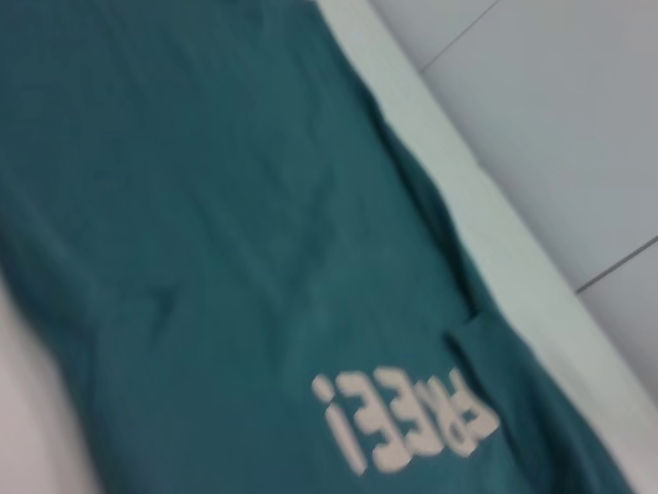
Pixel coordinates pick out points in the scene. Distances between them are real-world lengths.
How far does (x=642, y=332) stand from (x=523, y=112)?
32.5 centimetres

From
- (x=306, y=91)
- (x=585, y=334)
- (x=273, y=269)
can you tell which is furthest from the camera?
(x=585, y=334)

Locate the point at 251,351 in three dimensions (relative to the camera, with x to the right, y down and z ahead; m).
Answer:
(-0.035, 0.048, 0.344)

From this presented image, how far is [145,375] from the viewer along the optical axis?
0.929 ft

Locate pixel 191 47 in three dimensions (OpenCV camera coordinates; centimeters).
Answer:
(-9.4, -13.7, 52.3)

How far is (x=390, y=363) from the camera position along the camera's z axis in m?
0.441

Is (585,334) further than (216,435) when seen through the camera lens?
Yes

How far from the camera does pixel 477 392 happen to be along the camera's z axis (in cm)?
51.0

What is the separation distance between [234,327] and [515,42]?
0.813 metres

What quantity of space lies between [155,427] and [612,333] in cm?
79.5

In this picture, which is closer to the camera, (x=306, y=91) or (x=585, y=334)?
(x=306, y=91)

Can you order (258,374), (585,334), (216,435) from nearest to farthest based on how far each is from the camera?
(216,435), (258,374), (585,334)

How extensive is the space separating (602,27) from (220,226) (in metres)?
0.754

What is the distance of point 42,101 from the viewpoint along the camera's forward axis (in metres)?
0.353

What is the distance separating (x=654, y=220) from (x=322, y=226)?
1.951 ft

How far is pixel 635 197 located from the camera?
940 millimetres

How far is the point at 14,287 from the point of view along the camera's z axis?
27.0cm

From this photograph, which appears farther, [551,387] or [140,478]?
[551,387]

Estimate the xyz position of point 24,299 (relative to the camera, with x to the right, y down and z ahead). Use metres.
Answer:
(-0.107, 0.019, 0.268)

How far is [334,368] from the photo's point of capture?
1.284 ft

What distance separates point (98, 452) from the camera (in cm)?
24.7

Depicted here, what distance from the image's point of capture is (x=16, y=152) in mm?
317

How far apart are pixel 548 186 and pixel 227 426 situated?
0.788 metres
